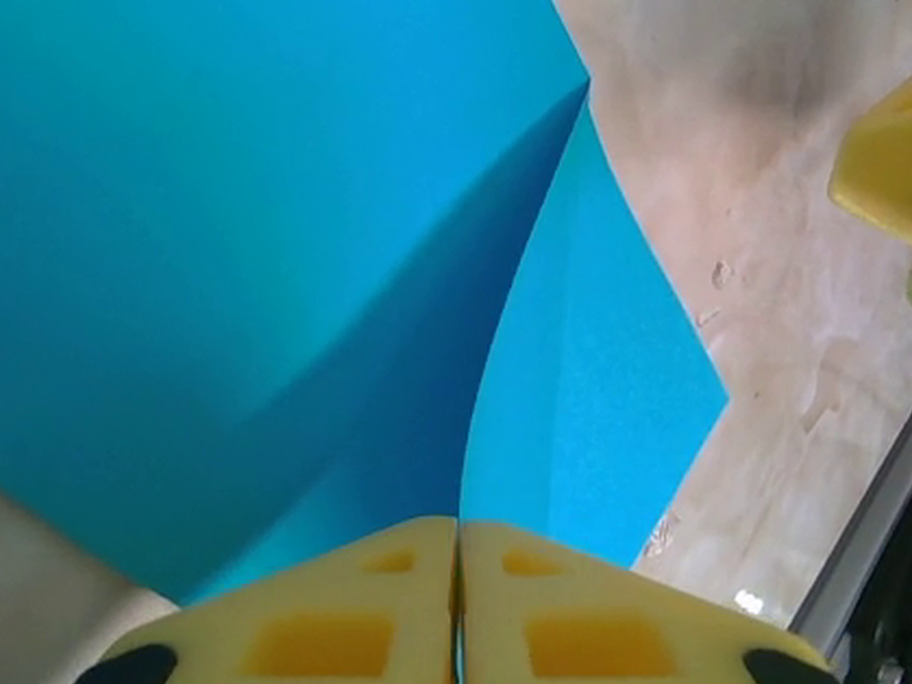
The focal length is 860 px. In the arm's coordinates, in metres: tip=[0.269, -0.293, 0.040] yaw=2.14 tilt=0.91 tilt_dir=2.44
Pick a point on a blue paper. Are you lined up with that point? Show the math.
Blue paper: at (179, 77)
Going straight down, the gripper lands at: (313, 489)
Gap right in the picture ≈ -0.015 m
Gap up in the picture ≈ 0.051 m
Picture right, in the arm's axes = (cos(yaw), sin(yaw)) = (cos(2.14), sin(2.14)) = (-0.539, 0.842)
Picture up, in the arm's axes = (-sin(yaw), cos(yaw)) = (-0.842, -0.539)
Move = gap right × picture right + gap up × picture up = -0.015 × (-0.539, 0.842) + 0.051 × (-0.842, -0.539) = (-0.035, -0.040) m
Goal = tip + move = (0.269, -0.293) + (-0.035, -0.040) = (0.234, -0.333) m
Length of the move = √((-0.035)² + (-0.040)²) = 0.053 m
Lined up (within 0.02 m)? 0.053 ≥ 0.02, so no
